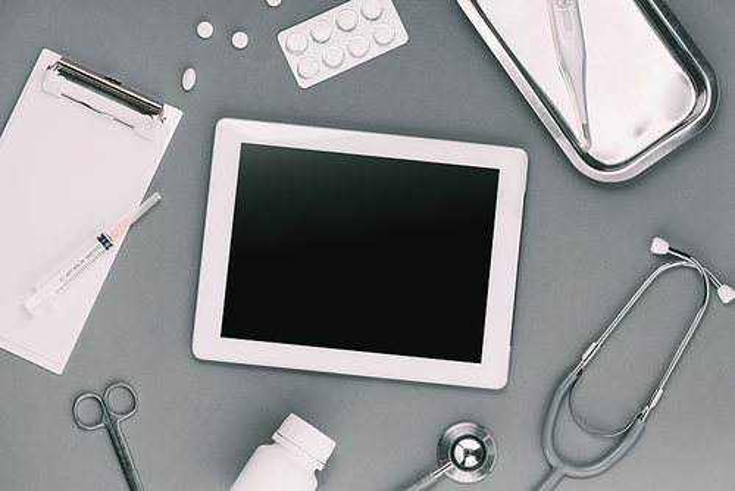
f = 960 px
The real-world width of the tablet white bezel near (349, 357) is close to 9 inches.
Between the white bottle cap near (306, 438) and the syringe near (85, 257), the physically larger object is the syringe.
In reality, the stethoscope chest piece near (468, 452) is 2 inches wide.
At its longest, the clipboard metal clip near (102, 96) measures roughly 4 inches.
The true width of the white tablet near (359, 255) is 9 inches.
